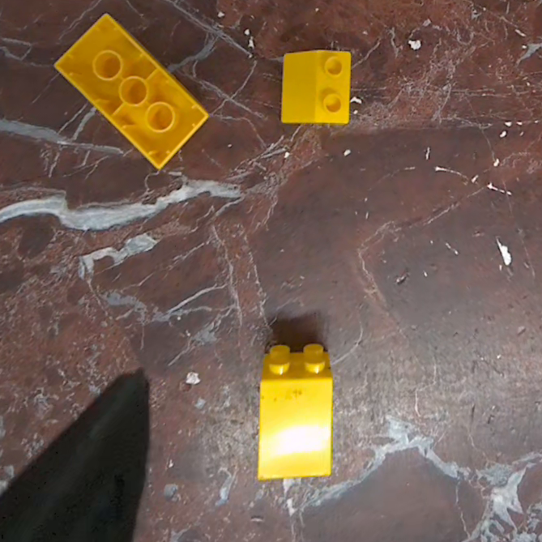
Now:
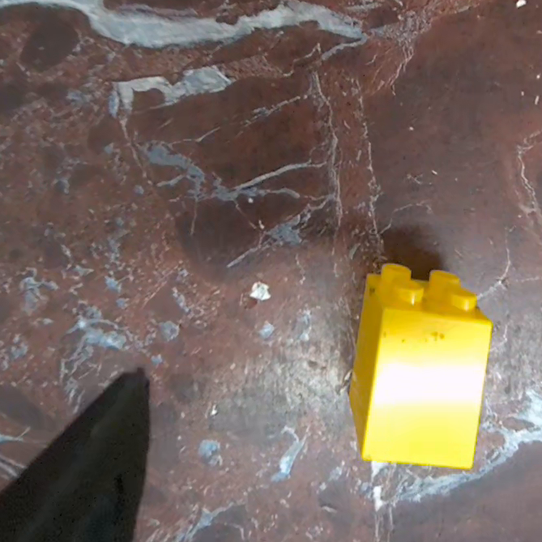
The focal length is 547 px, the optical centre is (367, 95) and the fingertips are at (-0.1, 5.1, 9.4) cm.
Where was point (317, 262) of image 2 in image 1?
[229, 352]
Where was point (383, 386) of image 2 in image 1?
[266, 431]
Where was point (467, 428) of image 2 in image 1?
[324, 449]
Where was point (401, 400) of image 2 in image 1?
[278, 439]
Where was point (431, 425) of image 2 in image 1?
[299, 452]
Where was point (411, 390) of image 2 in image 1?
[284, 431]
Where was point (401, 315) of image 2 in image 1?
[271, 383]
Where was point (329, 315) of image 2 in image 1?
[241, 387]
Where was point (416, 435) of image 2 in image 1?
[291, 460]
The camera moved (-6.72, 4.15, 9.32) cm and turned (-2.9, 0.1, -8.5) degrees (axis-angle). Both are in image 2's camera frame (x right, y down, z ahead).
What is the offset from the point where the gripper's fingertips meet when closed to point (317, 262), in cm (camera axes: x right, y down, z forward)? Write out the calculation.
Match in image 1: (229, 352)
Lens distortion: small
Without the rotation = (229, 352) rotated by (2.9, -0.1, 8.5) degrees = (197, 297)
Parallax in x = 197 - 317 = -120 px
Pixels from centre = 197 - 367 = -170 px
Depth = (focal length * move right - pixels from centre * move ahead) / parallax = (547 * (-6.72) - (-170) * 9.32) / (-120) = (-3675.84 - (-1584.4)) / (-120) = -2091.44 / (-120) = 17.4 cm
Right of the camera: about -1.6 cm
Down from the camera: about 5.0 cm
Offset = (right, down, depth) - fingertips = (-1.6, 5.0, 17.4) - (-0.1, 5.1, 9.4) = (-1.5, -0.1, 8.0) cm
Between the fingers? no
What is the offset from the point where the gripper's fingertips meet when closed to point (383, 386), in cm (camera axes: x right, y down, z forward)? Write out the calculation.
Match in image 1: (266, 431)
Lens distortion: small
Without the rotation = (266, 431) rotated by (2.9, -0.1, 8.5) degrees = (223, 376)
Parallax in x = 223 - 383 = -160 px
Pixels from centre = 223 - 367 = -144 px
Depth = (focal length * move right - pixels from centre * move ahead) / parallax = (547 * (-6.72) - (-144) * 9.32) / (-160) = (-3675.84 - (-1342.08)) / (-160) = -2333.76 / (-160) = 14.6 cm
Right of the camera: about 0.4 cm
Down from the camera: about 7.3 cm
Offset = (right, down, depth) - fingertips = (0.4, 7.3, 14.6) - (-0.1, 5.1, 9.4) = (0.5, 2.2, 5.2) cm
Between the fingers? no
